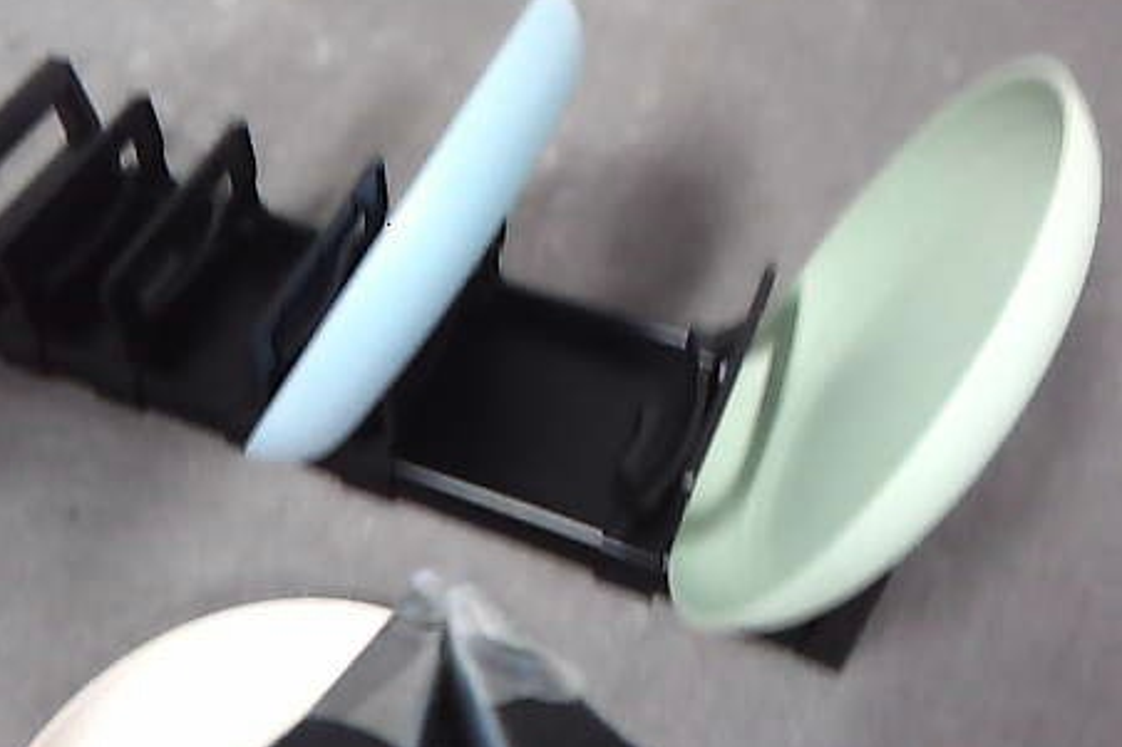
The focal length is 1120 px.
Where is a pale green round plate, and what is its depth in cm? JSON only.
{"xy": [904, 353], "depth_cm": 37.4}
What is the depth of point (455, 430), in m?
0.460
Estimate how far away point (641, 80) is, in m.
0.582
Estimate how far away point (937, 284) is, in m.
0.371
